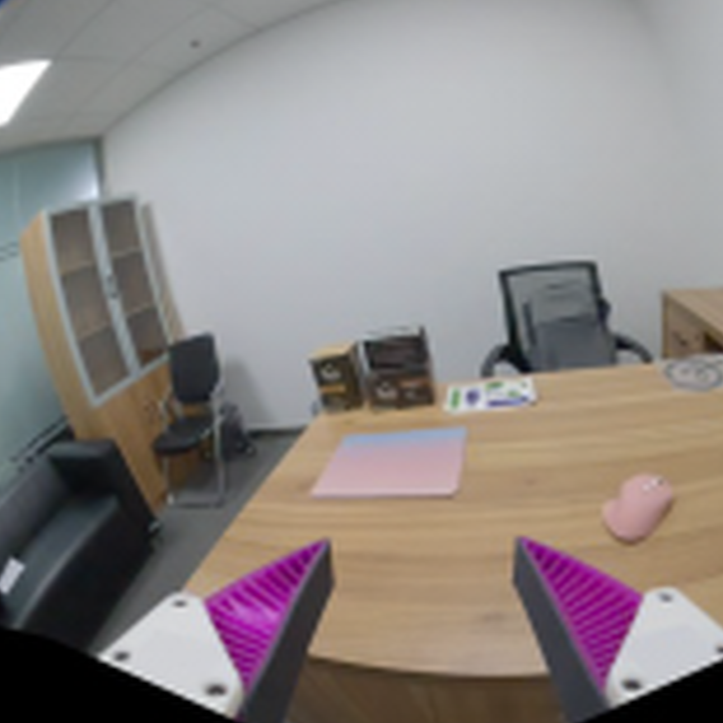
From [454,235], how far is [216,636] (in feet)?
6.676

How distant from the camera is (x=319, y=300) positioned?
228.6cm

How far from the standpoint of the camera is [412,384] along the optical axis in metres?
0.906

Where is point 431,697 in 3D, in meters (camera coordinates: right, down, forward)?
(0.066, 0.382, 0.342)

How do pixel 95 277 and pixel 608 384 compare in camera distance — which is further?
pixel 95 277

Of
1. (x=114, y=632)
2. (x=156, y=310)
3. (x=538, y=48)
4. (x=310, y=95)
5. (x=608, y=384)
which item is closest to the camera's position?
(x=608, y=384)

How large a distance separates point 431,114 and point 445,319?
1080 mm

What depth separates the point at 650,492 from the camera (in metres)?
0.410

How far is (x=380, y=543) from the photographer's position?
53.1 cm

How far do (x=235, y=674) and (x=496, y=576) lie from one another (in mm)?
441

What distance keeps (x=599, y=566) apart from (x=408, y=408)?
1.947ft

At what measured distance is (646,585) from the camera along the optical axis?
12.56 inches

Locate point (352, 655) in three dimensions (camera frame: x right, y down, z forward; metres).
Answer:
(-0.020, 0.315, 0.358)

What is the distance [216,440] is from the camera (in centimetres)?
221.4

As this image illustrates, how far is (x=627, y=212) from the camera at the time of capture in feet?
5.169

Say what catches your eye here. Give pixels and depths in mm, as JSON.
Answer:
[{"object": "pink mouse", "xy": [636, 506], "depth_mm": 401}, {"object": "desk", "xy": [450, 566], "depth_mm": 456}]

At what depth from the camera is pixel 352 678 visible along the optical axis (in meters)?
0.368

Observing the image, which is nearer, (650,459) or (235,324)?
(650,459)
